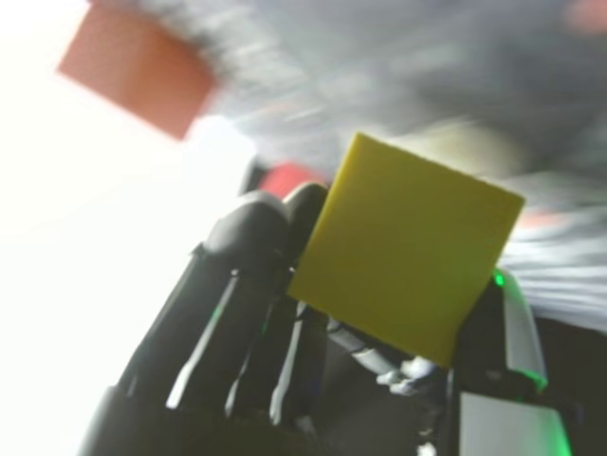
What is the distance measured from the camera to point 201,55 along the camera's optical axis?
0.179 meters

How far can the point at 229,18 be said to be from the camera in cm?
11.4

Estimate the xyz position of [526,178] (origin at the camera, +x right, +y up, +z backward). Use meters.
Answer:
(0.074, 0.028, -0.110)

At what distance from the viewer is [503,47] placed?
0.204 ft

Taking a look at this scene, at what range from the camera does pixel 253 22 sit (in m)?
0.107

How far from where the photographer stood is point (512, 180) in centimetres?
11.9

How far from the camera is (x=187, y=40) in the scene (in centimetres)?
16.7

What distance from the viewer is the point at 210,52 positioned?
167 mm

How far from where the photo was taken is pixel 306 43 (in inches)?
4.02

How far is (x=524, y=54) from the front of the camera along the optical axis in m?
0.061
